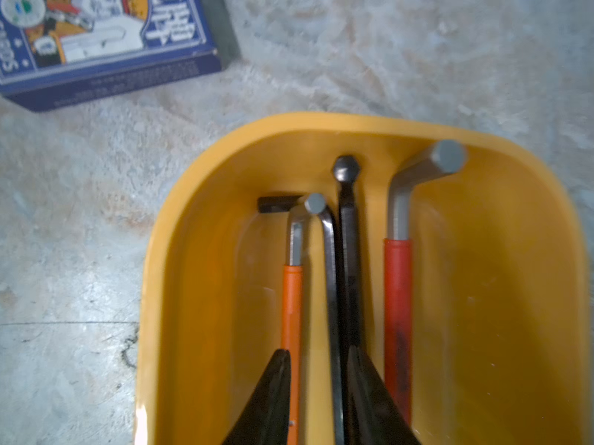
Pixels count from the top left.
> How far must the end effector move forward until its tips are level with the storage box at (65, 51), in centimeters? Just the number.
7.0
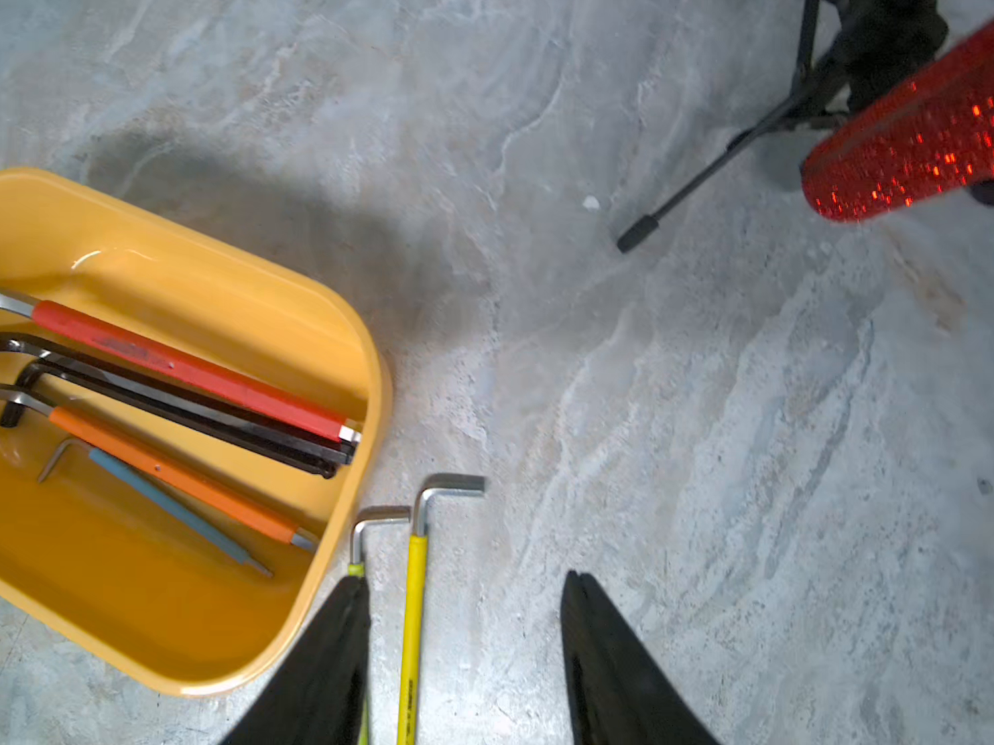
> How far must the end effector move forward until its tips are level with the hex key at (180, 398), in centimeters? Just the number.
14.2
